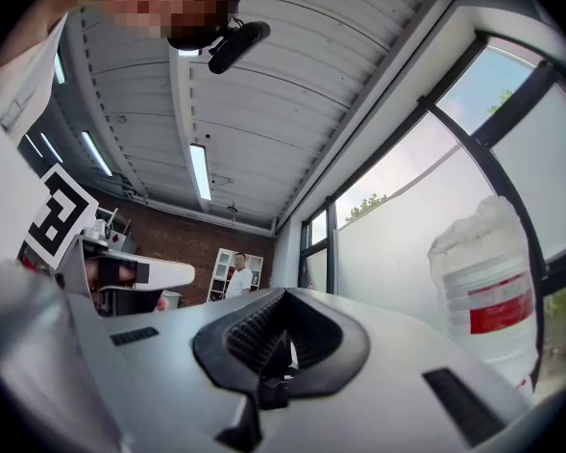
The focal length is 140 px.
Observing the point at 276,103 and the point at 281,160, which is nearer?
the point at 276,103

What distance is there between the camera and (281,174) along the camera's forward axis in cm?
219.8

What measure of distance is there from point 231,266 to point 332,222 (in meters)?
2.26

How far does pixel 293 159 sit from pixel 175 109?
160.2cm

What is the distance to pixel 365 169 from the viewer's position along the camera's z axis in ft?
4.68

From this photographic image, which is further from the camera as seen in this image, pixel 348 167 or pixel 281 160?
pixel 281 160

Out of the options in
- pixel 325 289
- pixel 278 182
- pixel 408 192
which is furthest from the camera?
pixel 278 182

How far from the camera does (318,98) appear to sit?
1.12 m

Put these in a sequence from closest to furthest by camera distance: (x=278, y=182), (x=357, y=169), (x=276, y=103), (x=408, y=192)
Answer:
(x=408, y=192) → (x=276, y=103) → (x=357, y=169) → (x=278, y=182)

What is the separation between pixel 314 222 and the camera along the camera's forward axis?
264.9cm

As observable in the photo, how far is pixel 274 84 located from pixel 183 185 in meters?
2.71

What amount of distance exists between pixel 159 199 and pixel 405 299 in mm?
5175

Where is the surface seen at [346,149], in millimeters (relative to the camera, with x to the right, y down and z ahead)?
(679, -816, 1346)

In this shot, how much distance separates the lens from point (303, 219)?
284.0cm

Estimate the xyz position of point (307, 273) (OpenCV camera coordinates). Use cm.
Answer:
(41.3, 81.9, 243.2)

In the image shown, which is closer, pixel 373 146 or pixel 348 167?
pixel 373 146

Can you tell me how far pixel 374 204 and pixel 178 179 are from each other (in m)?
3.42

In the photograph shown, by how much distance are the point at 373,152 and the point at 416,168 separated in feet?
1.86

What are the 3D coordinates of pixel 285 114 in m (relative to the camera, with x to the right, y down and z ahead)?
(0.028, -1.223, 1.334)

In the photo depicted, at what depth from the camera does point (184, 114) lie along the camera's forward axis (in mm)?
1215

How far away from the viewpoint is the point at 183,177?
247.5cm

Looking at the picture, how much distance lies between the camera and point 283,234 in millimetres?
3156

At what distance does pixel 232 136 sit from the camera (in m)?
1.63
